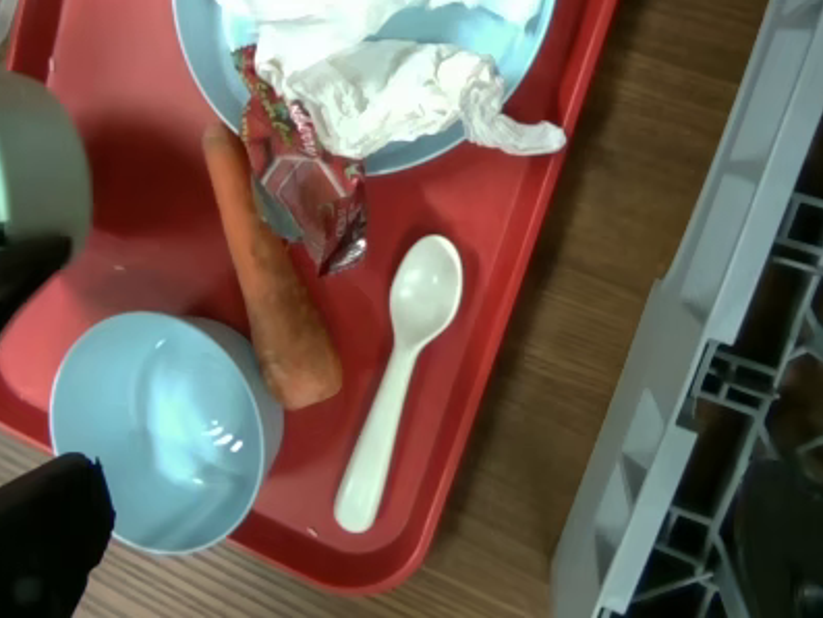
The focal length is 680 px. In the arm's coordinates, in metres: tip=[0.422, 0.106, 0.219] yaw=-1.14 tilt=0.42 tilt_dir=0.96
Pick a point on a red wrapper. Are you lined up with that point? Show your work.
Red wrapper: pixel (311, 181)
Going straight down, the gripper lands at: (526, 287)
Offset right in the picture ≈ -0.094 m
Offset up in the picture ≈ 0.049 m
Picture right, in the arm's axes = (cos(yaw), sin(yaw)) = (cos(-1.14), sin(-1.14)) = (0.418, -0.909)
Picture up, in the arm's axes = (-sin(yaw), cos(yaw)) = (0.909, 0.418)
Move = offset right × picture right + offset up × picture up = -0.094 × (0.418, -0.909) + 0.049 × (0.909, 0.418) = (0.005, 0.106) m
Target = tip + move = (0.422, 0.106) + (0.005, 0.106) = (0.427, 0.212) m
Distance to move = √(0.005² + 0.106²) = 0.106 m
Lined up (within 0.02 m)? 0.106 ≥ 0.02, so no
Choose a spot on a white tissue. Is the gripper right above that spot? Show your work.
White tissue: pixel (394, 88)
Going straight down, the gripper lands at: (526, 287)
Offset right in the picture ≈ -0.054 m
Offset up in the picture ≈ 0.088 m
Picture right, in the arm's axes = (cos(yaw), sin(yaw)) = (cos(-1.14), sin(-1.14)) = (0.418, -0.909)
Picture up, in the arm's axes = (-sin(yaw), cos(yaw)) = (0.909, 0.418)
Move = offset right × picture right + offset up × picture up = -0.054 × (0.418, -0.909) + 0.088 × (0.909, 0.418) = (0.057, 0.086) m
Target = tip + move = (0.422, 0.106) + (0.057, 0.086) = (0.479, 0.192) m
Distance to move = √(0.057² + 0.086²) = 0.103 m
Lined up (within 0.02 m)? 0.103 ≥ 0.02, so no
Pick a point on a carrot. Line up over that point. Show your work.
Carrot: pixel (289, 334)
Going straight down, the gripper lands at: (526, 287)
Offset right in the picture ≈ -0.106 m
Offset up in the picture ≈ -0.022 m
Picture right, in the arm's axes = (cos(yaw), sin(yaw)) = (cos(-1.14), sin(-1.14)) = (0.418, -0.909)
Picture up, in the arm's axes = (-sin(yaw), cos(yaw)) = (0.909, 0.418)
Move = offset right × picture right + offset up × picture up = -0.106 × (0.418, -0.909) + (-0.022) × (0.909, 0.418) = (-0.064, 0.087) m
Target = tip + move = (0.422, 0.106) + (-0.064, 0.087) = (0.358, 0.193) m
Distance to move = √((-0.064)² + 0.087²) = 0.108 m
Lined up before the move (within 0.02 m)? 0.108 ≥ 0.02, so no
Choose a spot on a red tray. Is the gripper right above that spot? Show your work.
Red tray: pixel (96, 36)
Going straight down, the gripper lands at: (526, 287)
Offset right in the picture ≈ -0.234 m
Offset up in the picture ≈ 0.128 m
Picture right, in the arm's axes = (cos(yaw), sin(yaw)) = (cos(-1.14), sin(-1.14)) = (0.418, -0.909)
Picture up, in the arm's axes = (-sin(yaw), cos(yaw)) = (0.909, 0.418)
Move = offset right × picture right + offset up × picture up = -0.234 × (0.418, -0.909) + 0.128 × (0.909, 0.418) = (0.019, 0.266) m
Target = tip + move = (0.422, 0.106) + (0.019, 0.266) = (0.441, 0.372) m
Distance to move = √(0.019² + 0.266²) = 0.267 m
Lined up (within 0.02 m)? 0.267 ≥ 0.02, so no
